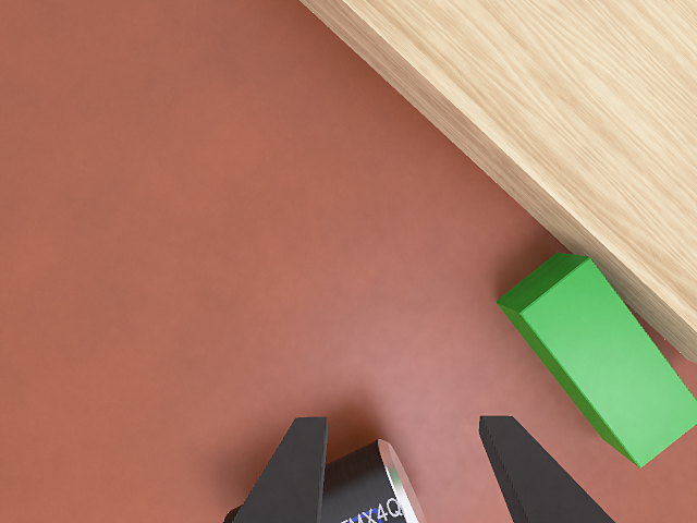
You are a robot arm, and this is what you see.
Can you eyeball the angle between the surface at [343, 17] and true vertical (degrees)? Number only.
0

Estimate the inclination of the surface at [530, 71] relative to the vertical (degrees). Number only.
90

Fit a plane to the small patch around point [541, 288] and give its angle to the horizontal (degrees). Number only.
89

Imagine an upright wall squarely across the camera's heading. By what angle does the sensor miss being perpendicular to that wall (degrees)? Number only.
6

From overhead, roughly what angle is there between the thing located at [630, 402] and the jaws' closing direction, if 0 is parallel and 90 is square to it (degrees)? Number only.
52

